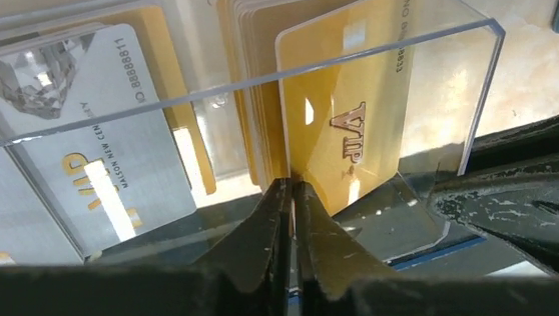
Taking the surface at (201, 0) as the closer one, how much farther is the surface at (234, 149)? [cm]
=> The camera's distance to the surface at (234, 149) is greater than its distance to the surface at (201, 0) by 4.6 cm.
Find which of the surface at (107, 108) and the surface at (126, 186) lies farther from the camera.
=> Out of the surface at (107, 108) and the surface at (126, 186), the one further from the camera is the surface at (126, 186).
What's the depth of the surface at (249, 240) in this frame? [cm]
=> From the viewpoint of this photo, the surface at (249, 240) is 9.2 cm away.
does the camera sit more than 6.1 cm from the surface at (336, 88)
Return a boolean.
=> True
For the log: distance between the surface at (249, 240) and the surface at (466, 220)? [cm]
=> The distance of the surface at (249, 240) from the surface at (466, 220) is about 8.5 cm.
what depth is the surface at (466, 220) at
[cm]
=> From the look of it, the surface at (466, 220) is 14.3 cm from the camera.
